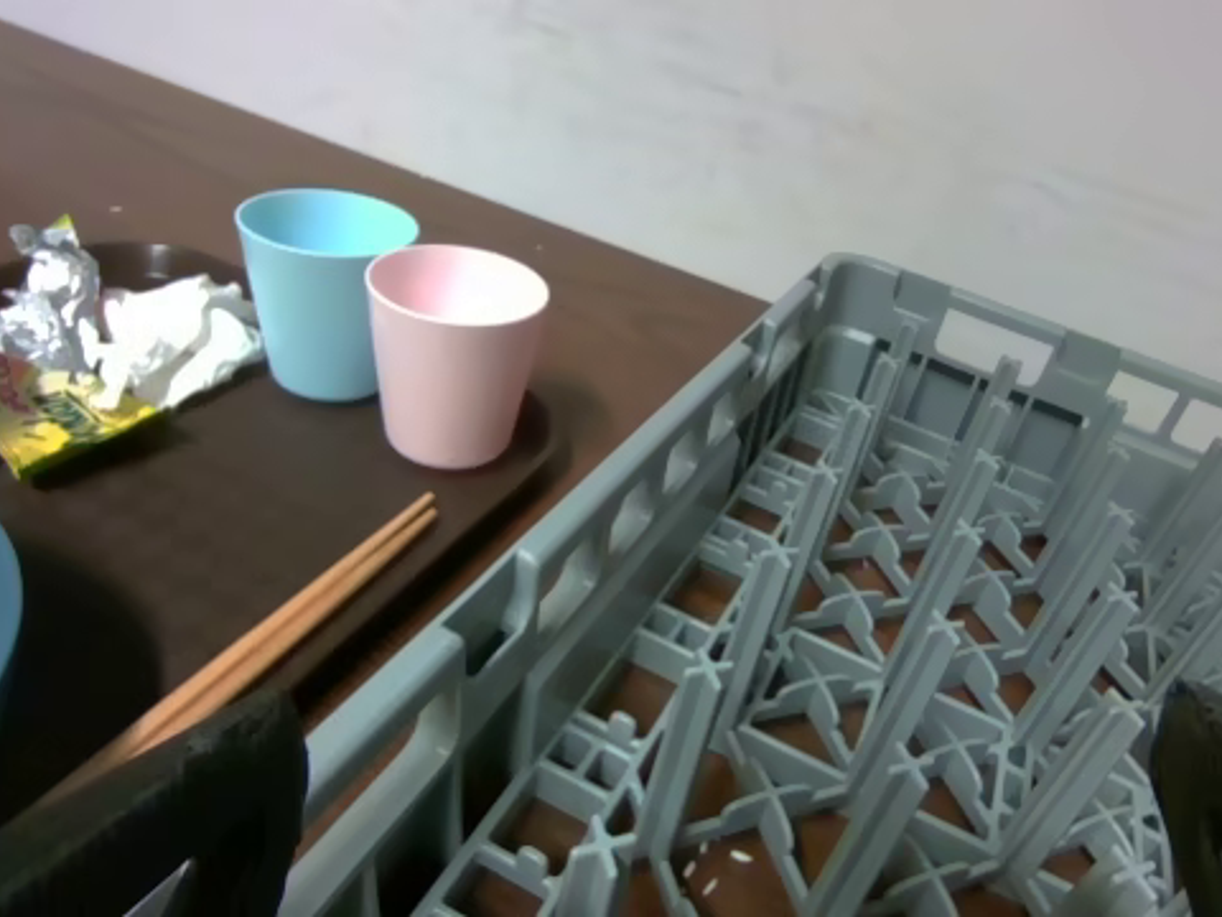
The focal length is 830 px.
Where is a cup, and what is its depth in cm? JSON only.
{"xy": [319, 233], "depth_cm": 39.3}
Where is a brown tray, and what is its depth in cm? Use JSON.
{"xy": [176, 531], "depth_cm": 31.5}
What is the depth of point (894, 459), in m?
0.468
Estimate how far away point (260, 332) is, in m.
0.385
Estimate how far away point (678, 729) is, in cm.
23.2
